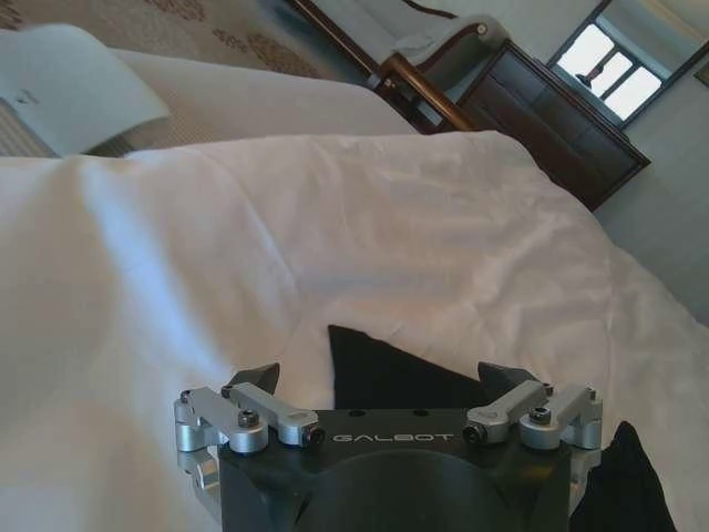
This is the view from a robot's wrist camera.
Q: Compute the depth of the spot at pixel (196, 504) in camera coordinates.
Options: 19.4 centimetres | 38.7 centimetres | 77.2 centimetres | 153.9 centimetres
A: 19.4 centimetres
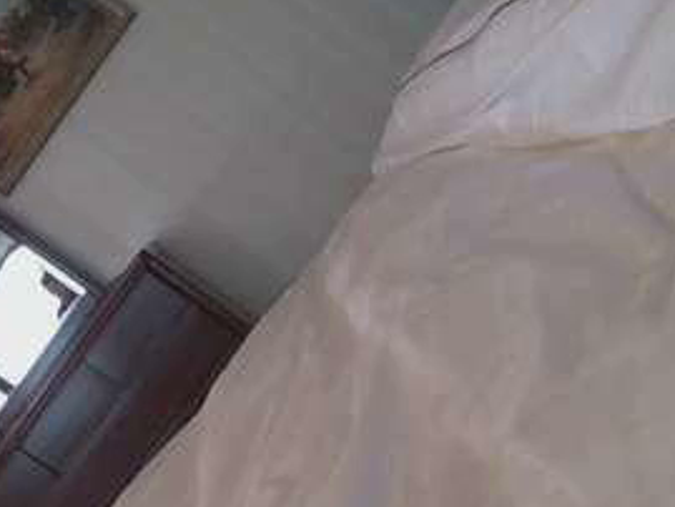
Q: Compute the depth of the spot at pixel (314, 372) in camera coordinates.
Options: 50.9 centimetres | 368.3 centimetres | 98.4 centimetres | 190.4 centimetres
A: 98.4 centimetres
